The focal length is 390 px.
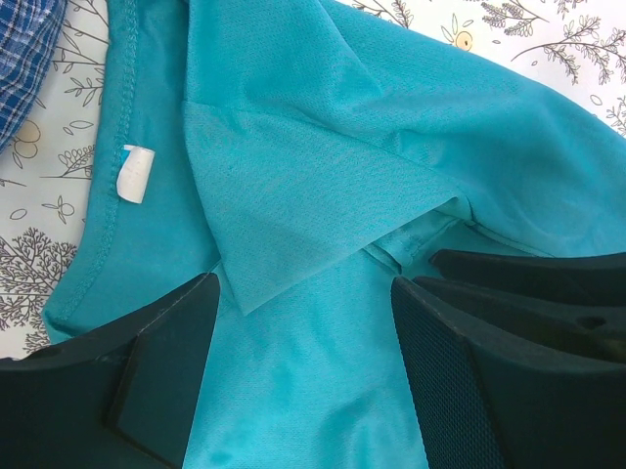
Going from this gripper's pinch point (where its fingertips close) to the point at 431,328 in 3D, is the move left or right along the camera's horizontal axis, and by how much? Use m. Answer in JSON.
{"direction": "right", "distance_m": 0.035}

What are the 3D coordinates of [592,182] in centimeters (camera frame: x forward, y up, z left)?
(24.3, 3.6, -18.4)

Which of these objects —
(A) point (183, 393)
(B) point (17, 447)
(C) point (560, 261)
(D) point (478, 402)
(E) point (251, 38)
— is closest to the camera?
(B) point (17, 447)

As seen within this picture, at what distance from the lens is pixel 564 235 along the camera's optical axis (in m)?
0.251

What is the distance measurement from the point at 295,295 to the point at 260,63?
120 millimetres

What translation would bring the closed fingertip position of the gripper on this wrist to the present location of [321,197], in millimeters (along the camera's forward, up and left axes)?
(39, 38, -9)

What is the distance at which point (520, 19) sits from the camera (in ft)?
0.699

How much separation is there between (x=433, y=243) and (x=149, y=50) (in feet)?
0.582

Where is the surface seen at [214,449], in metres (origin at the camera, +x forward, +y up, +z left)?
(0.215, -0.120, 0.051)

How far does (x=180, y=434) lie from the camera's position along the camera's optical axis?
110 mm

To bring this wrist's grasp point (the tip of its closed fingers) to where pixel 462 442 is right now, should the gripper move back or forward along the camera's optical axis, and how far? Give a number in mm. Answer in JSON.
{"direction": "back", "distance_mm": 67}

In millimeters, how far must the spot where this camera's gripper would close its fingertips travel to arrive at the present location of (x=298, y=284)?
66

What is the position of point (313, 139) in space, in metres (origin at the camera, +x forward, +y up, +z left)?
(0.185, 0.048, -0.004)

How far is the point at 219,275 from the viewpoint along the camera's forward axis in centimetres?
19.8

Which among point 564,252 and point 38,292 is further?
point 564,252

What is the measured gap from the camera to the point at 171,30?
0.168 m

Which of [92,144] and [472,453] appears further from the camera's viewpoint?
[92,144]

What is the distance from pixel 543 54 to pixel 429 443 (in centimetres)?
22.9

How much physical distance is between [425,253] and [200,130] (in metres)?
0.142

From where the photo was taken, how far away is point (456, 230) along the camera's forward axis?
22.7 cm

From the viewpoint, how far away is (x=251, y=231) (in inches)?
7.30

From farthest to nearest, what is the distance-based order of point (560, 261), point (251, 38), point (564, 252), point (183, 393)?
point (564, 252) > point (560, 261) > point (251, 38) > point (183, 393)

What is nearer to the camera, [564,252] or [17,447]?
[17,447]

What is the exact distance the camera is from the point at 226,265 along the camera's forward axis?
0.189 metres

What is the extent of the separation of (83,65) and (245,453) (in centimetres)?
21.9

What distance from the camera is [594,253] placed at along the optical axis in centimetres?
26.3

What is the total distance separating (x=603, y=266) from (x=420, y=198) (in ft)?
0.291
